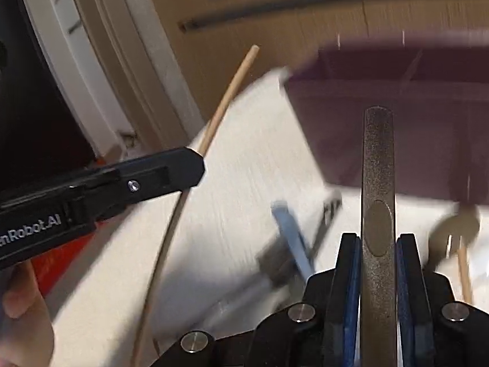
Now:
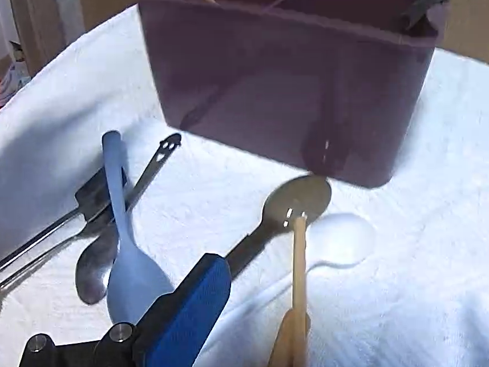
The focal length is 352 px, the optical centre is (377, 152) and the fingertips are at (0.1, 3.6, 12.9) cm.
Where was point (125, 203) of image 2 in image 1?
[306, 258]
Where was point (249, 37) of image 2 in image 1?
[391, 109]
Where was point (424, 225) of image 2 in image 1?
out of view
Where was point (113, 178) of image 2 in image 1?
[292, 239]
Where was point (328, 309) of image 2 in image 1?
out of view
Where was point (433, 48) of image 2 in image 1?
out of view
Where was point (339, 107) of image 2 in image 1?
[474, 149]
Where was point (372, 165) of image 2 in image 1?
out of view
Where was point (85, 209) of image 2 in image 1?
[268, 271]
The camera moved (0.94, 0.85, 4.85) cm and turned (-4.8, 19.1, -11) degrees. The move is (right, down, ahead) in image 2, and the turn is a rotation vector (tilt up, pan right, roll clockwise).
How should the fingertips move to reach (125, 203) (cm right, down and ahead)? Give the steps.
Match in image 1: (306, 258)
Lens distortion: too large to triangulate
Estimated depth ≈ 17.4 cm
Right of the camera ≈ -15.5 cm
Down from the camera ≈ 3.1 cm
Offset = (right, down, depth) - fingertips = (-15.5, 3.1, 17.4) - (0.1, 3.6, 12.9) = (-15.6, -0.5, 4.5) cm
Between the fingers? no
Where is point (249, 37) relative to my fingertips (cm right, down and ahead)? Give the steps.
Match in image 1: (391, 109)
Lens distortion: too large to triangulate
Estimated depth ≈ 16.6 cm
Right of the camera ≈ -6.6 cm
Down from the camera ≈ -5.9 cm
Offset = (right, down, depth) - fingertips = (-6.6, -5.9, 16.6) - (0.1, 3.6, 12.9) = (-6.7, -9.5, 3.7) cm
Between the fingers? no
